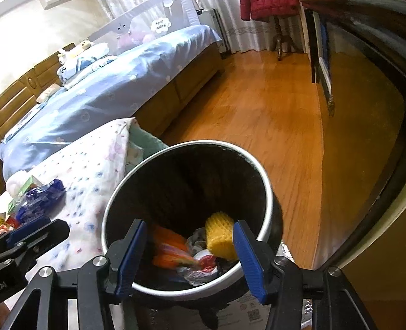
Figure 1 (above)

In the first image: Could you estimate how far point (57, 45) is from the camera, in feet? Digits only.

4.9

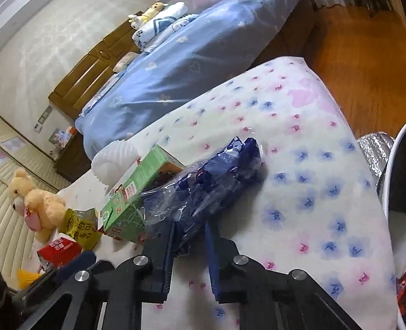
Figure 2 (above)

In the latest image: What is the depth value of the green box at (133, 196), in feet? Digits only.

0.4

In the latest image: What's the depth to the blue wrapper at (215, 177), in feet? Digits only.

0.4

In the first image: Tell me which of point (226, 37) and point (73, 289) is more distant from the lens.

point (226, 37)

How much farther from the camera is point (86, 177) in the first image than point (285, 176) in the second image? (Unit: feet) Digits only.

0.4

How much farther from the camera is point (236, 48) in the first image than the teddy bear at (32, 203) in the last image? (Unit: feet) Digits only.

5.4

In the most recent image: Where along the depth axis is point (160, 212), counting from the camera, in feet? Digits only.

0.4

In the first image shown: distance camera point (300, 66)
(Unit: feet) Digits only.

4.6

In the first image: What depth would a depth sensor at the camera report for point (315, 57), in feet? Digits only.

2.6

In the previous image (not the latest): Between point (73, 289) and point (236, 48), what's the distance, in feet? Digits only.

8.0

